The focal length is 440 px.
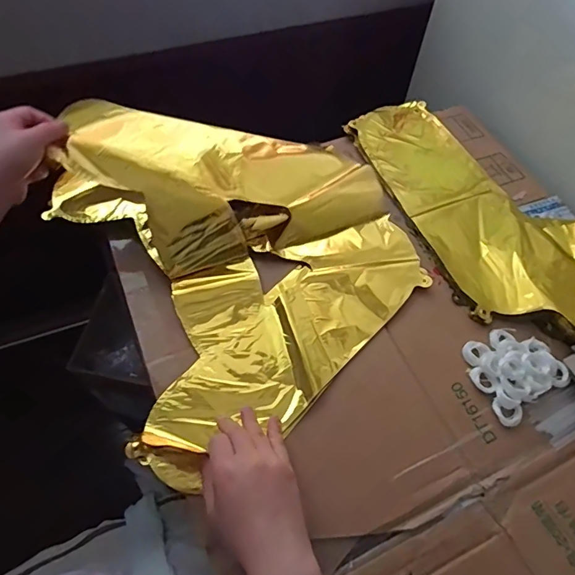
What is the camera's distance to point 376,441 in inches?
16.90

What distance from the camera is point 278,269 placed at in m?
0.523

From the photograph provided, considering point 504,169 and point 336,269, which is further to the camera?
point 504,169

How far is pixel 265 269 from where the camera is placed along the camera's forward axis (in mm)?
521

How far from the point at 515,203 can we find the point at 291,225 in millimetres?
312

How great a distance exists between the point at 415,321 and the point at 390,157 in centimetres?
25.9

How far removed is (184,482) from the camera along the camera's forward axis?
412 millimetres

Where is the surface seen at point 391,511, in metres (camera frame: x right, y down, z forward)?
(0.093, 0.201, 0.397)

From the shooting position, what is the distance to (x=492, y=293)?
510mm

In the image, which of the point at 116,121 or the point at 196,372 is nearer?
the point at 196,372

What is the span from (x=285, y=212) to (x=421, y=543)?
369 mm

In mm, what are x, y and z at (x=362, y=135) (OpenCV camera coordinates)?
(108, -220, 639)

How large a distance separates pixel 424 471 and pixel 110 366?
0.796m

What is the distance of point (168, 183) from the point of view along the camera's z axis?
497 millimetres

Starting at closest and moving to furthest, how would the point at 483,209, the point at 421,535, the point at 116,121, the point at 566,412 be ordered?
the point at 421,535 < the point at 566,412 < the point at 116,121 < the point at 483,209

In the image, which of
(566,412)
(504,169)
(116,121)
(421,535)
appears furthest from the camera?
(504,169)

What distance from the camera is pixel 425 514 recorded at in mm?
398

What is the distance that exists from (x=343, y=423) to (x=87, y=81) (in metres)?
0.753

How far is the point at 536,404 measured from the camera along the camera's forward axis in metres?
0.452

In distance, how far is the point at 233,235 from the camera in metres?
0.520

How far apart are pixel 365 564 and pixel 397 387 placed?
0.163 metres

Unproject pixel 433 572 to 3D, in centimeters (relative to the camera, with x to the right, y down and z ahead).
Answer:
(12.4, 24.1, 37.5)
